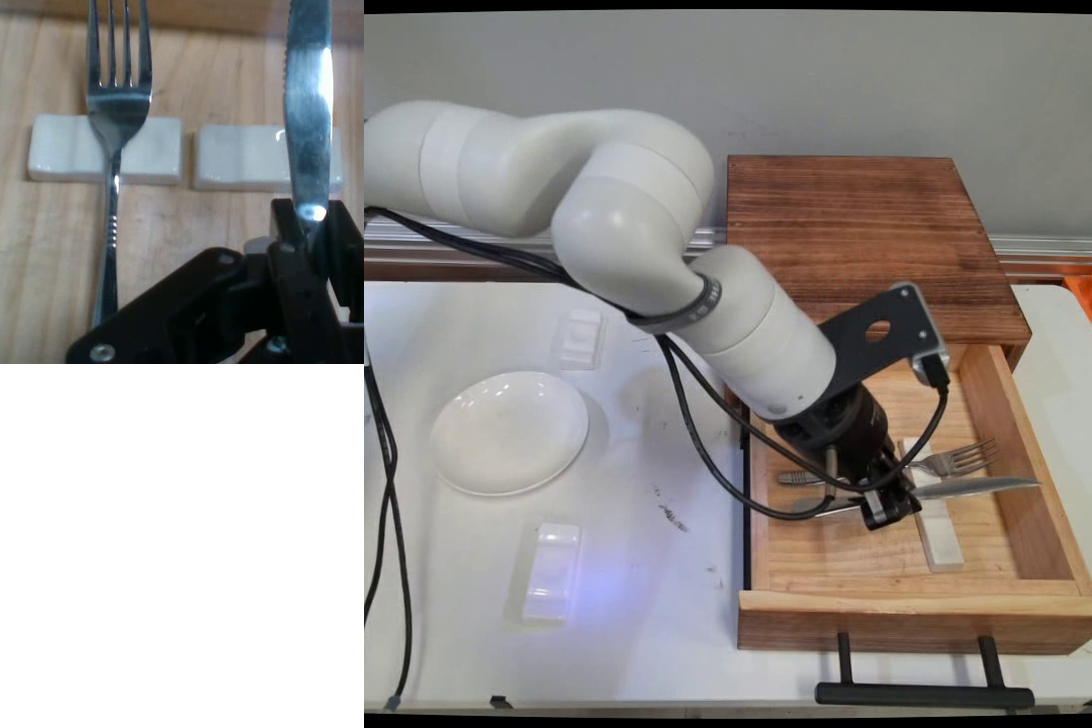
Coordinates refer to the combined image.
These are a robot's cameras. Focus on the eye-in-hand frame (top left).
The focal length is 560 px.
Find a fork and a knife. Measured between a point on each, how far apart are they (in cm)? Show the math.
Fork: pixel (117, 94), depth ≈ 27.8 cm
Knife: pixel (310, 94), depth ≈ 17.2 cm
Gap across the image ≈ 7.7 cm
Depth gap = 27.8 − 17.2 = 10.6 cm
Distance = √(gap across the image² + depth gap²) = √(7.7² + 10.6²) = 13.1 cm
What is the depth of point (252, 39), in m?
0.322
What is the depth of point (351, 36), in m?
0.322
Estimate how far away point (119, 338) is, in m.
0.106
